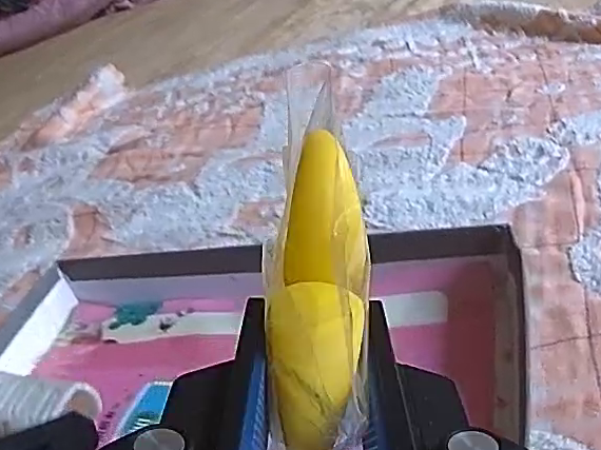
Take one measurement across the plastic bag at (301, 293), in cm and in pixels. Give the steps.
Actual size ≈ 1.8 cm
Endpoints: (265, 293), (368, 294)
Size in pixels = √((368 − 265)² + (294 − 293)²) = 103 px
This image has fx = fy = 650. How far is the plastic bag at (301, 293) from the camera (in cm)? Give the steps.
Distance = focal length × actual size ÷ size in pixels = 650 × 1.8 ÷ 103 = 11.4 cm
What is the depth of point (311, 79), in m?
0.700
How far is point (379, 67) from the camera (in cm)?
67.6
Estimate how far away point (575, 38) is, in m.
0.620
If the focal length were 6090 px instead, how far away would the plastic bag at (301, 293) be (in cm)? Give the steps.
Distance = focal length × actual size ÷ size in pixels = 6090 × 1.8 ÷ 103 = 106.4 cm
